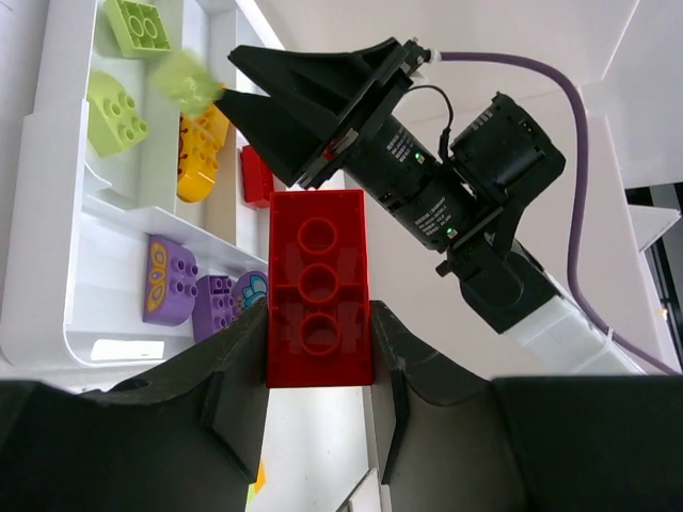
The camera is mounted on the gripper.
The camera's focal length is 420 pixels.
Question: What distance is the spot at (162, 44) from the camera at?
Answer: About 12.3 inches

Question: What is the depth separation between the spot at (227, 403) and the spot at (472, 250), the farther of the two?
Answer: About 8.9 inches

Question: How far is the spot at (380, 361) from me, looking through this camera?
Answer: About 4.2 inches

Question: Which of the two, the spot at (394, 222) or the spot at (356, 162), is further from the camera?
Answer: The spot at (394, 222)

Question: Length of the straight line joining the spot at (227, 403) and the spot at (603, 368)?
Answer: About 14.2 inches

Question: I want to know how far the spot at (603, 368) is from the camera.
Answer: About 13.6 inches

Question: Roughly how far is the spot at (356, 162) from the spot at (380, 361) in the actual scene?
Answer: About 8.8 inches

